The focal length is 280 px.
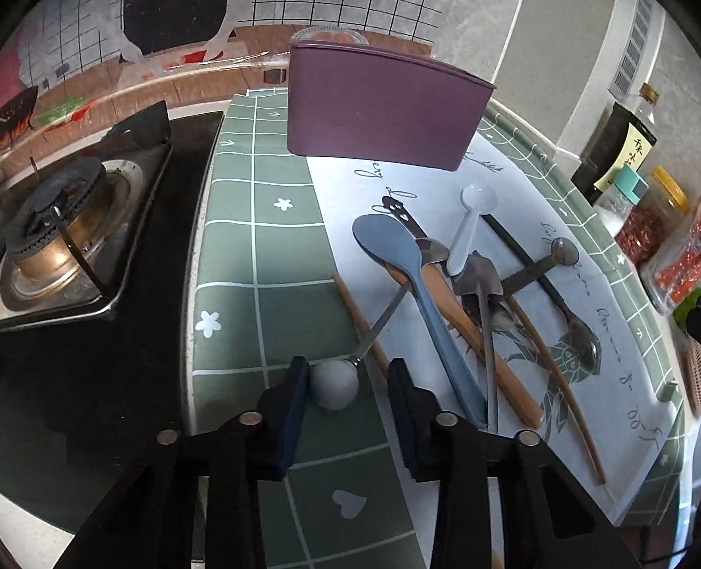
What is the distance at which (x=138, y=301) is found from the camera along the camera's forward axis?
0.127 meters

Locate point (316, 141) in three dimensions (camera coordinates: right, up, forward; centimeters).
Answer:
(-3.0, 12.9, 23.0)

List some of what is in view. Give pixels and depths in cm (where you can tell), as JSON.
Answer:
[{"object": "gas stove", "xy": [62, 238]}, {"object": "metal spoon", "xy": [580, 339], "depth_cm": 16.7}, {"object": "purple utensil box", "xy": [378, 110], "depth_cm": 20.9}, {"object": "blue spatula", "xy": [420, 284], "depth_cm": 16.1}, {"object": "green checked cloth", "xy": [264, 238], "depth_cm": 17.0}, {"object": "white spoon", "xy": [470, 220], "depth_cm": 22.0}]

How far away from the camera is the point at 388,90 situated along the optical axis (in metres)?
0.193

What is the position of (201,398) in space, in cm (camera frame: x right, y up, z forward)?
(-6.8, -5.1, 10.8)

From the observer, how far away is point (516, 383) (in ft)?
0.449

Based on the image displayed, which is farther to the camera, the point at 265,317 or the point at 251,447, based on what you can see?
the point at 265,317

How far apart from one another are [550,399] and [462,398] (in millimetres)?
71

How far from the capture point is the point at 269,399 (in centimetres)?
8.6

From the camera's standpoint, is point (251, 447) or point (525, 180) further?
point (525, 180)

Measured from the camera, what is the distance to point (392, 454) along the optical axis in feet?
0.365

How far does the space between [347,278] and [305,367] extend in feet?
0.222

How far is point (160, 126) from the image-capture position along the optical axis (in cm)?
19.7

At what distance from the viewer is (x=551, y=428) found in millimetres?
124

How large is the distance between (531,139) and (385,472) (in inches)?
19.00

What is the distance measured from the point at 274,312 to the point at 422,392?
86mm

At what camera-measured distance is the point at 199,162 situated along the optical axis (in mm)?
209

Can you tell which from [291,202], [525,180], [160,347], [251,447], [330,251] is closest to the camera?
[251,447]
